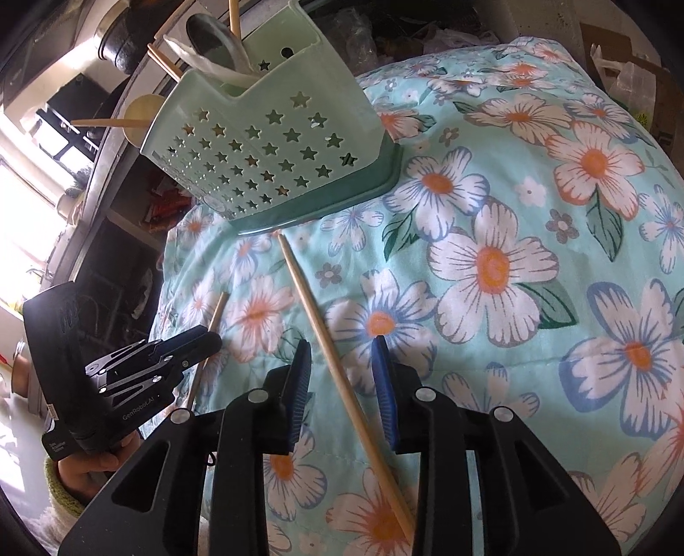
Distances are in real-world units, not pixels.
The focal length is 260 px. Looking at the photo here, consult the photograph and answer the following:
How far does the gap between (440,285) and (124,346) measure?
66.83 inches

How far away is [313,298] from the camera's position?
0.165 m

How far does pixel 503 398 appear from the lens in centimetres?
8.8

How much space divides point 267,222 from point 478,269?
17.1 cm

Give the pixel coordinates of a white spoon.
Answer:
[205, 64]

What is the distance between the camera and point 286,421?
0.237 ft

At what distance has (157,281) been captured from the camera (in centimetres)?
108.6

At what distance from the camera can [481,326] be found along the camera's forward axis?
103mm

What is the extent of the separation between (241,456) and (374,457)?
0.257ft

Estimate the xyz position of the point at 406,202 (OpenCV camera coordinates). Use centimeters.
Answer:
(4.0, -4.8, 14.8)

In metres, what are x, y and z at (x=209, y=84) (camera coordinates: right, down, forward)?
(-0.072, -0.111, 0.102)

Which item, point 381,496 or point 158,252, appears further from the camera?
point 158,252

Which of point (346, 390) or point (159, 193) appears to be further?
point (159, 193)

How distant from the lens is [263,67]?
0.140m

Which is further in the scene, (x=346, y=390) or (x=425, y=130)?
(x=425, y=130)

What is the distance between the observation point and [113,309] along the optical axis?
3.593ft

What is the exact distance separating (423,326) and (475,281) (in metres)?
0.033

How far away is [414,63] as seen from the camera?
0.267 m
